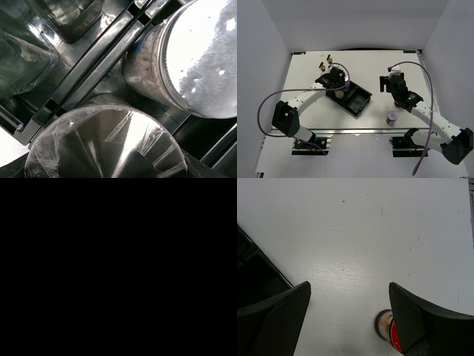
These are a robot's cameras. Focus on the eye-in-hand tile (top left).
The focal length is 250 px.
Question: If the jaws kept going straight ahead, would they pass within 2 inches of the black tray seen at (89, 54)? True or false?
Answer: True

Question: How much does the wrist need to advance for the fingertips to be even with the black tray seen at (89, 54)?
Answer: 6.9 centimeters

